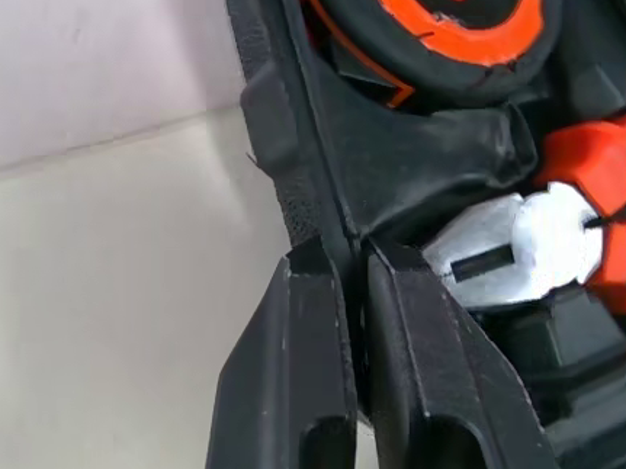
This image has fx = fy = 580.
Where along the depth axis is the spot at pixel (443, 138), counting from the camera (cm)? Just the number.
10.3

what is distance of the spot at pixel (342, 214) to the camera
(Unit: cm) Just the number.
9.2

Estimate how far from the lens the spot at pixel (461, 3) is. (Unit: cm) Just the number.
10.4

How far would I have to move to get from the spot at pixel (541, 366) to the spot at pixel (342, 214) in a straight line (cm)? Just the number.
4.6

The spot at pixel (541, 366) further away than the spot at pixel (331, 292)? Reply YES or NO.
YES

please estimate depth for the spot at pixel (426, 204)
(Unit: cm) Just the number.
10.1

